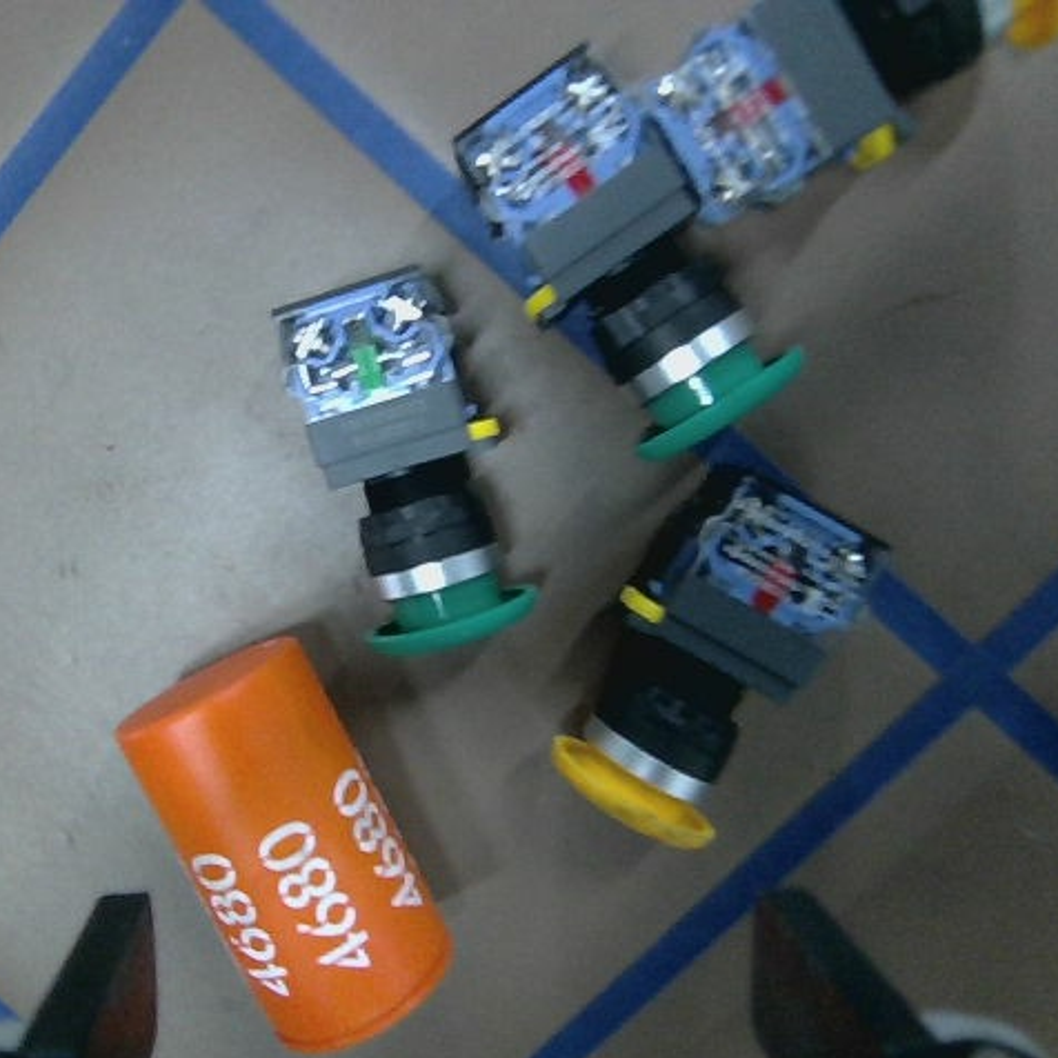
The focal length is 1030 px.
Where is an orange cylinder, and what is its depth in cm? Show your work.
Pixel: (247, 765)
Opposite edges: (203, 897), (382, 803)
Size in the image = √((382 − 203)² + (897 − 803)²) = 202 px
Real size ≈ 4.3 cm
Distance = focal length × real size / size in the image = 1030 × 4.3 / 202 = 21.9 cm
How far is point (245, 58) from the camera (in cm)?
23.0
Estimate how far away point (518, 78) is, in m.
0.224
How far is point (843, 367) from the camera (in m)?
0.228
